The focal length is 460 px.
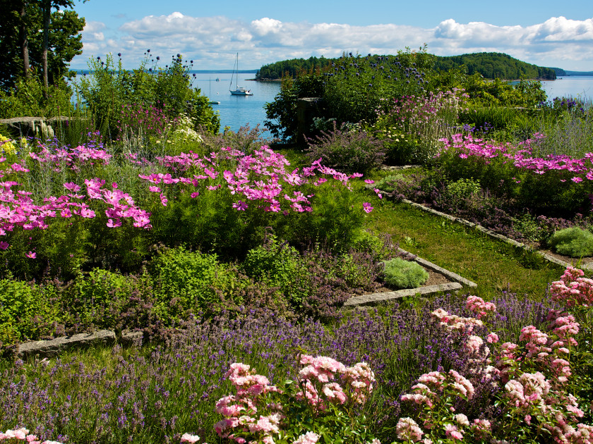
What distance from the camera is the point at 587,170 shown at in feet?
18.2

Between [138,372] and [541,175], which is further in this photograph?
[541,175]

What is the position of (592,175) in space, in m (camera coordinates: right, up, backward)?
(3.40, 0.53, -5.47)

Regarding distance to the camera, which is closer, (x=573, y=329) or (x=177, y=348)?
(x=573, y=329)

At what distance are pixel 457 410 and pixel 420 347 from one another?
24.7 inches

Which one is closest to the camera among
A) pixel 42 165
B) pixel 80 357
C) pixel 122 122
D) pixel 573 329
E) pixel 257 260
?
pixel 573 329

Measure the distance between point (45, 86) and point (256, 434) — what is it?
438 inches

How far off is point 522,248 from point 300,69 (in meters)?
8.78

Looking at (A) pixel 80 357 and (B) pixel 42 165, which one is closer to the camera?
(A) pixel 80 357

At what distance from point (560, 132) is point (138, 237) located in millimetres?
6460

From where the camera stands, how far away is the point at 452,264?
4.64m

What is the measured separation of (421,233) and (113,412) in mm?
4105

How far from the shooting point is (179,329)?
287 cm

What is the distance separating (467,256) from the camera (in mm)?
4803

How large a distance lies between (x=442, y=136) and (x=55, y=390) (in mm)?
8023

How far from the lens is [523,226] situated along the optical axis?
5272 mm

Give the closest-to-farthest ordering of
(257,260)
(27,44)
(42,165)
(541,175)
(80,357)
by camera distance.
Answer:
(80,357), (257,260), (42,165), (541,175), (27,44)

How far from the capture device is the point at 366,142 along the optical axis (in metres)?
7.69

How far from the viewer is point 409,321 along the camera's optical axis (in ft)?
10.1

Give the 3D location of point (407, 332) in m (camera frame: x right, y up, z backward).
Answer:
(0.70, -0.70, -2.95)

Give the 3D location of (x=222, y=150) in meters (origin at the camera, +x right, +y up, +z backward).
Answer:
(-0.89, 0.85, -5.42)

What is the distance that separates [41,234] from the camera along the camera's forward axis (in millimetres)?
3189

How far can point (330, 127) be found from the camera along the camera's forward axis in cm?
994
